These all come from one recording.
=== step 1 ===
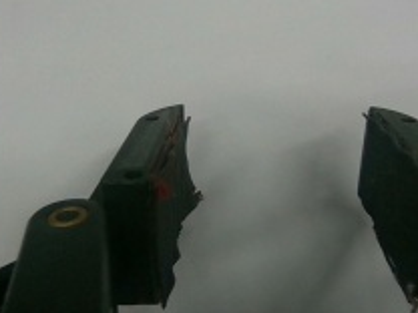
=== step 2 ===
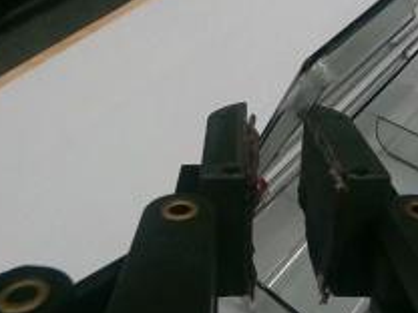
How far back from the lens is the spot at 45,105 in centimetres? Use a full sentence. The distance between the camera and the spot at 45,105 comes out to 33.2 cm.
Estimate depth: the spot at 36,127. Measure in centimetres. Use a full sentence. In this image, the depth of the spot at 36,127 is roughly 31.8 cm.
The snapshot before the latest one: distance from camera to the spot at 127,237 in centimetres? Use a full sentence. The spot at 127,237 is at a depth of 7.4 cm.
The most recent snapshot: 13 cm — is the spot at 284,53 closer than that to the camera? No.
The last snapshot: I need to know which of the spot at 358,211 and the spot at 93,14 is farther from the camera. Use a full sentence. Comparing how far the spot at 358,211 and the spot at 93,14 are from the camera, the farther is the spot at 93,14.
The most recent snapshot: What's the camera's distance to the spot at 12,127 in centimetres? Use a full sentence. In camera coordinates, the spot at 12,127 has a depth of 32.2 cm.
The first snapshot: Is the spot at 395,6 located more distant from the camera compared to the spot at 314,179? Yes.
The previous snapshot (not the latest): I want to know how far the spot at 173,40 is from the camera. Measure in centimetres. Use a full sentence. From the lens, the spot at 173,40 is about 13.6 cm away.
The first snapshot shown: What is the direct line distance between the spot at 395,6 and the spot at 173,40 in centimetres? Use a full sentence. Measured point to point, the spot at 395,6 and the spot at 173,40 are 7.4 cm apart.
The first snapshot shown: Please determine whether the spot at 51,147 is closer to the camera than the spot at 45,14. Yes.
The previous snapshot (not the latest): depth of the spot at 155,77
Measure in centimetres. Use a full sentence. The camera sees the spot at 155,77 at a depth of 12.9 cm.
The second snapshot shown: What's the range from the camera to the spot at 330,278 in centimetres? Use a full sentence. The spot at 330,278 is at a depth of 8.1 cm.
